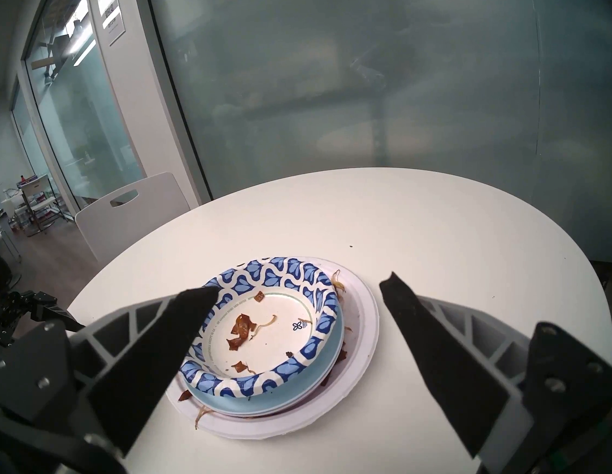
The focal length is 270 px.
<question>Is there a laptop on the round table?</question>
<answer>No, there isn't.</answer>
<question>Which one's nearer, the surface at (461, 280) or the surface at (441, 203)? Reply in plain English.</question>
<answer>Should be the surface at (461, 280).</answer>
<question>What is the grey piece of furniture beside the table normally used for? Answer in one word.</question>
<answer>Sitting</answer>
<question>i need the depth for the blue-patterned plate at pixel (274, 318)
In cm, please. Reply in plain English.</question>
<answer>Its depth is about 31.9 cm.</answer>
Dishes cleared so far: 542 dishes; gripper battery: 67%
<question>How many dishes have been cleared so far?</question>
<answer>So far, 542 dishes have been cleared.</answer>
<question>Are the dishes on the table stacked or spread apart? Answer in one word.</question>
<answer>Stacked</answer>
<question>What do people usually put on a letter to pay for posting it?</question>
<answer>A postage stamp</answer>
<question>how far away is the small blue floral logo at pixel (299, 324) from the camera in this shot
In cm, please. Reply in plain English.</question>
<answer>The camera is 30.3 cm from the small blue floral logo at pixel (299, 324).</answer>
